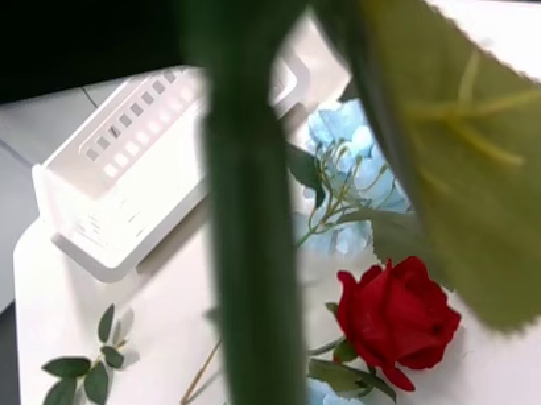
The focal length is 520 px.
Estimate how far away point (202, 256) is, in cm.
59.8
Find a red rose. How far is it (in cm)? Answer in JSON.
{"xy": [404, 315], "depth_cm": 33.5}
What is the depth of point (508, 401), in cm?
31.4
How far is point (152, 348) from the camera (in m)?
0.55
